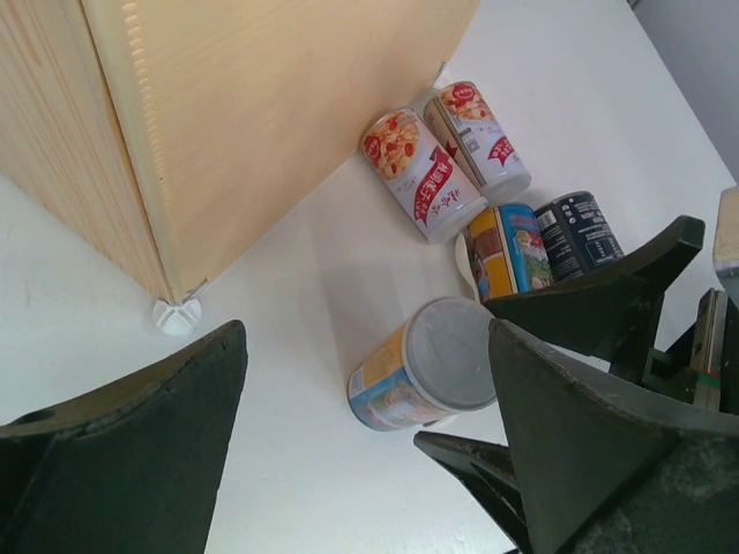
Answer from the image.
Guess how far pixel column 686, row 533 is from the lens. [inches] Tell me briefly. The distance from the camera to pixel column 686, row 533 is 2.4 in.
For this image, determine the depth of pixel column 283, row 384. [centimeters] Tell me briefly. Relative to the camera, pixel column 283, row 384 sits at a depth of 35.4 cm.
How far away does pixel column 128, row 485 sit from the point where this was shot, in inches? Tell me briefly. From the lens, pixel column 128, row 485 is about 3.1 in away.
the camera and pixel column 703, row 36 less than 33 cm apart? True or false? false
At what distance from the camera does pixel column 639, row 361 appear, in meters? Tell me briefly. The distance between the lens and pixel column 639, row 361 is 0.211 m.
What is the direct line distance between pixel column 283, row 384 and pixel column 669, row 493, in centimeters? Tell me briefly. The Euclidean distance from pixel column 283, row 384 to pixel column 669, row 493 measures 31.8 cm.
